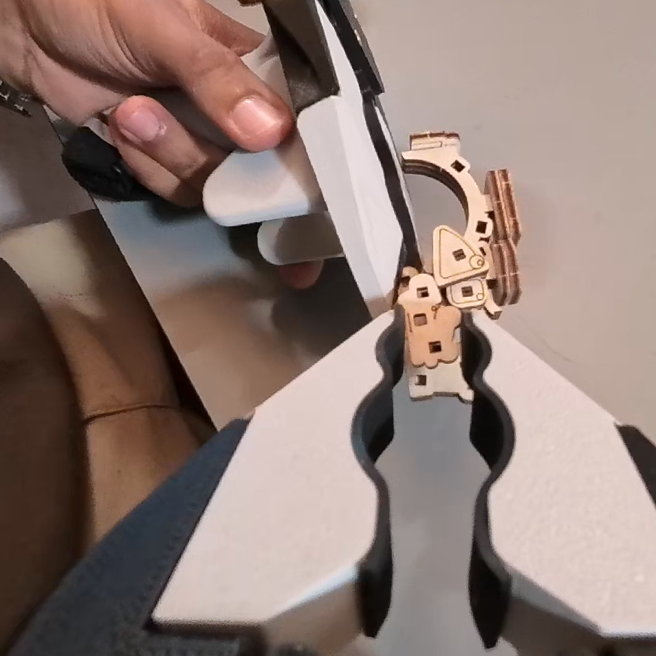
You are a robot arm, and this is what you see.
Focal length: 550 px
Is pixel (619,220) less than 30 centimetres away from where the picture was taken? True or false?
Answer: True.
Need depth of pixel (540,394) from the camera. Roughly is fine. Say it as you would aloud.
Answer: Nine centimetres.
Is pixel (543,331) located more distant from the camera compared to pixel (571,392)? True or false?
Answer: True.
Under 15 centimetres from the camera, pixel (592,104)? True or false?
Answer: False.
